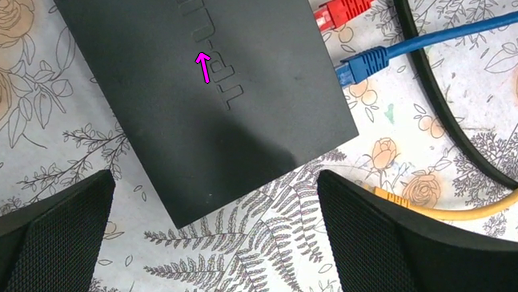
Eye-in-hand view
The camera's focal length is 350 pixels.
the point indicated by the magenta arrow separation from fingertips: 5cm
